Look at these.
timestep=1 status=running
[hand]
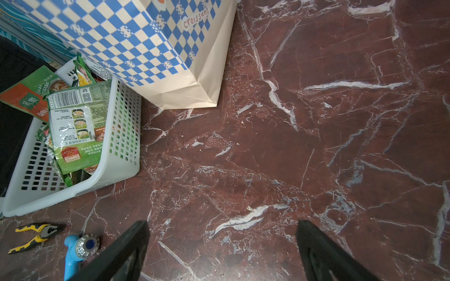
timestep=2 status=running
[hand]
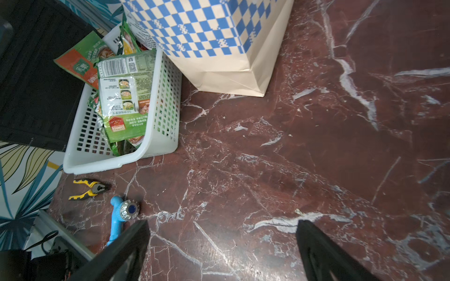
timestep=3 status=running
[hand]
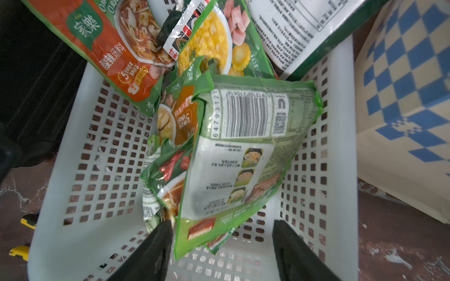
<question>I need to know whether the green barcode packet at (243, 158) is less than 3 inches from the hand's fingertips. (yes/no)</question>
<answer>Yes</answer>
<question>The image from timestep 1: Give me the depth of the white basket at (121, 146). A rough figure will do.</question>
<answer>Approx. 12 inches</answer>
